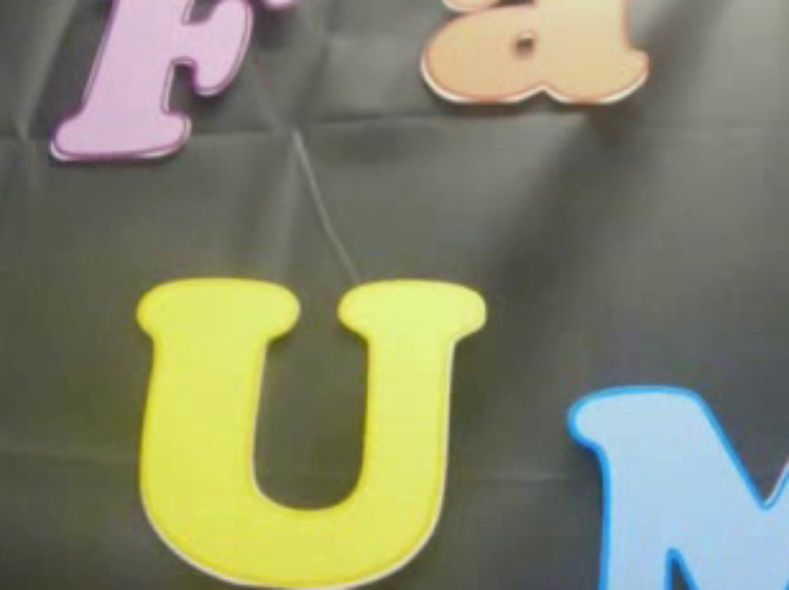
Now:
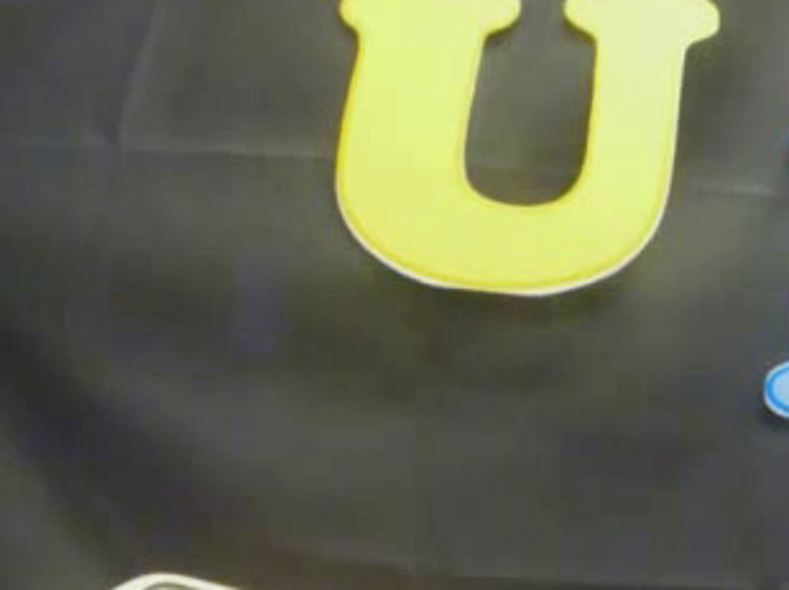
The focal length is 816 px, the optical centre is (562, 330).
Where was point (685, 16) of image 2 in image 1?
[454, 311]
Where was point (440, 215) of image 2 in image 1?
[237, 522]
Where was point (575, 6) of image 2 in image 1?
[349, 307]
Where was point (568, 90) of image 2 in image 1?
[346, 394]
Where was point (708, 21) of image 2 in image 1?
[476, 314]
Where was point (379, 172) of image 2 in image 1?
[178, 480]
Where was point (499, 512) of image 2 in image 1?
out of view
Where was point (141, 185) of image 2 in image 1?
out of view
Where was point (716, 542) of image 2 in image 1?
out of view
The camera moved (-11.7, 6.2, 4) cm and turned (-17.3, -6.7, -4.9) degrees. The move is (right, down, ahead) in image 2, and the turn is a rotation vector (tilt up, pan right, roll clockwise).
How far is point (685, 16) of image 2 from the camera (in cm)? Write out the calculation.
Same point in image 1: (454, 311)
Lens distortion: too large to triangulate
Depth ≈ 74.0 cm
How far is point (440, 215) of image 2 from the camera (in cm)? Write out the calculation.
Same point in image 1: (237, 522)
Lens distortion: too large to triangulate
Depth ≈ 72.3 cm
